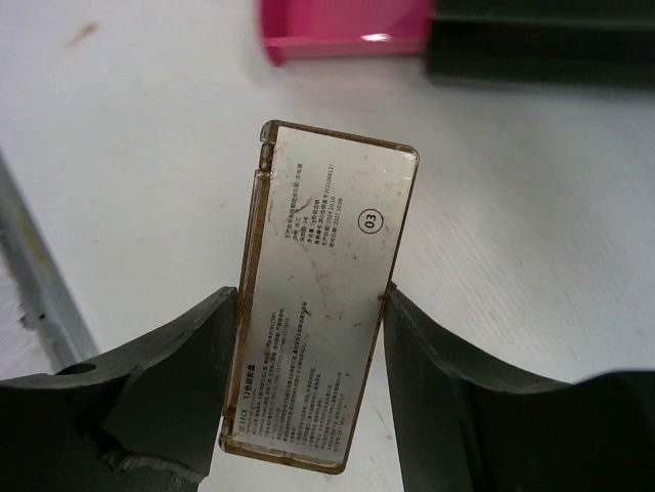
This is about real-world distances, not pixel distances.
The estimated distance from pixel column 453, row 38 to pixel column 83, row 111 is 261mm.
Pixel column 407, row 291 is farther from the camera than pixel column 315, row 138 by 123mm.
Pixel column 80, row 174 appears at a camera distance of 292mm.
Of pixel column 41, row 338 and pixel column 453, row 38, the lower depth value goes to pixel column 453, row 38.
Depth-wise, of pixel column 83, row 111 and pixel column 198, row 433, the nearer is pixel column 198, row 433.
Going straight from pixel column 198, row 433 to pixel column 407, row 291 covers 172mm.
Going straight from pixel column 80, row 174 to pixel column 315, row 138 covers 244mm.
